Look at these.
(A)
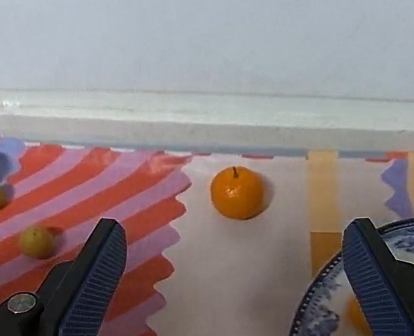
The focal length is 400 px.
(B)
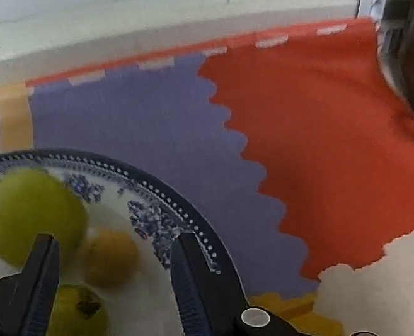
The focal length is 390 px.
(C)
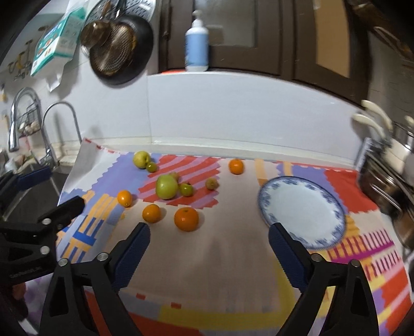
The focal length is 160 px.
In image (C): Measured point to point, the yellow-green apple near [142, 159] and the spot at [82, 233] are 24 cm apart.
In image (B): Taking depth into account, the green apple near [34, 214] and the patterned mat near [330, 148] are 18 cm apart.
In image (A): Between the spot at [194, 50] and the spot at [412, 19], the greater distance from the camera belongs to the spot at [194, 50].
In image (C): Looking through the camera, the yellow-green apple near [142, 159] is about 39 cm away.
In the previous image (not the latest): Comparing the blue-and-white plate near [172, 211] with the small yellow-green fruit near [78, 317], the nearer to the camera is the small yellow-green fruit.
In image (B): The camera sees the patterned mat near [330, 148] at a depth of 24 cm.
